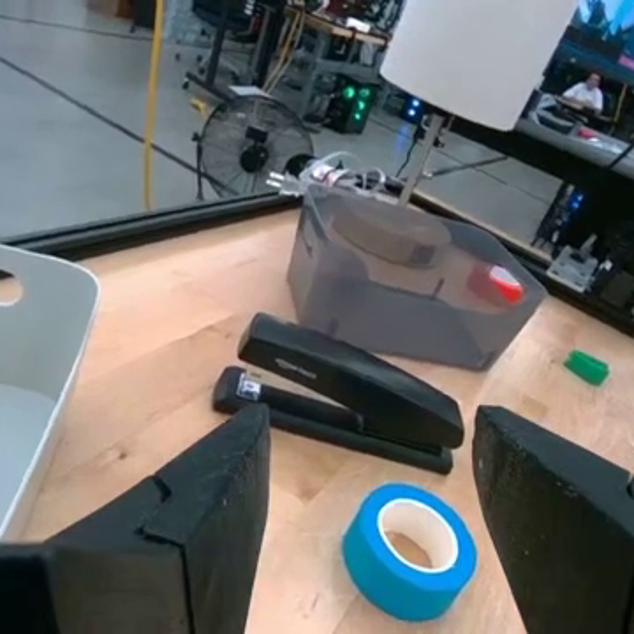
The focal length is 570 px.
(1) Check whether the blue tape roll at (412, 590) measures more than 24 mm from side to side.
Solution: Yes.
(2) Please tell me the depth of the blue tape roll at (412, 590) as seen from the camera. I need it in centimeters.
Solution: 25.5 cm.
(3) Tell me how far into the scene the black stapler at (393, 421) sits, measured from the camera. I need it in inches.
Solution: 13.6 in.
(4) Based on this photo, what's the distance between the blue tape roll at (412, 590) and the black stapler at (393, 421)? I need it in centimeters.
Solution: 11.0 cm.
